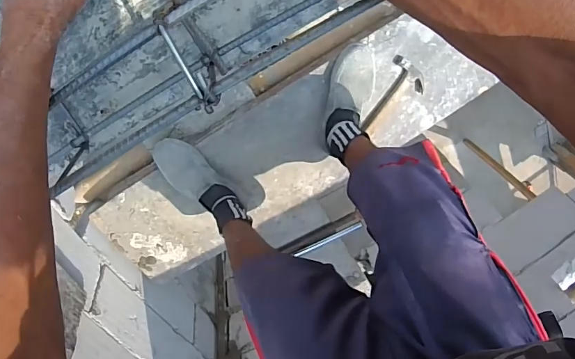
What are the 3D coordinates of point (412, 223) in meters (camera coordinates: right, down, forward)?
(0.169, 0.063, 0.564)

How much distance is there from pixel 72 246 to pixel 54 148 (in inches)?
25.17

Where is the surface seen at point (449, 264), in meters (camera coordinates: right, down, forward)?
(0.206, 0.112, 0.514)

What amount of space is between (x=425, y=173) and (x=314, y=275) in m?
0.26

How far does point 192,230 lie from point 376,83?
596 mm

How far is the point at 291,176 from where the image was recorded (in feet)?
3.55

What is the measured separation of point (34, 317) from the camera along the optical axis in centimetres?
20.4

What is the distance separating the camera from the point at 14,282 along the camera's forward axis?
192 millimetres

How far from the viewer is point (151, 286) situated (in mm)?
1206

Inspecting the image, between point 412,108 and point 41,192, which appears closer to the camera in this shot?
point 41,192

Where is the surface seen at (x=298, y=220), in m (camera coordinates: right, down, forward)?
(0.032, 0.117, 1.205)

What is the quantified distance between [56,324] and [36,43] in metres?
0.17

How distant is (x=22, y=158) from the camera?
215mm

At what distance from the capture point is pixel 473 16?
0.17 metres

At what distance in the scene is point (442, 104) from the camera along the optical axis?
1.03 metres

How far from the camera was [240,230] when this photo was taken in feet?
2.99

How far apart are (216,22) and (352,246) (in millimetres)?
1004

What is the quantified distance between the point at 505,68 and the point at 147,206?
3.287 feet

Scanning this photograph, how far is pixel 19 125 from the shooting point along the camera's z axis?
8.38 inches
